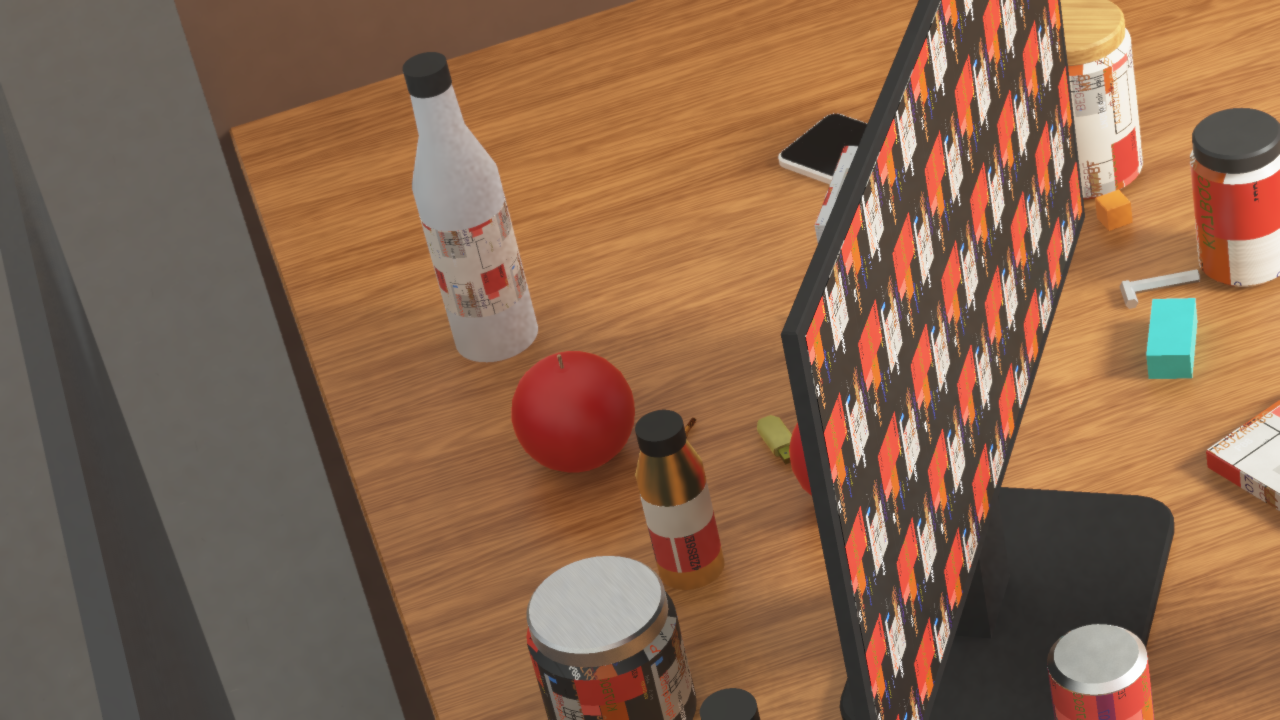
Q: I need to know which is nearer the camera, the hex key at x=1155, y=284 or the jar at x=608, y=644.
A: the jar
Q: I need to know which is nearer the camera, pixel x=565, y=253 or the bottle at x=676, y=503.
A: the bottle at x=676, y=503
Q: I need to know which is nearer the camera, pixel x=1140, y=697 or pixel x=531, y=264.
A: pixel x=1140, y=697
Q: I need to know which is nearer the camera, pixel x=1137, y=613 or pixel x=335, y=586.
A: pixel x=1137, y=613
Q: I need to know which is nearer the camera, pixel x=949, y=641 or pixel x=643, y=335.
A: pixel x=949, y=641
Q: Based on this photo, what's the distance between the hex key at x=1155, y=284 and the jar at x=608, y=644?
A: around 0.53 m
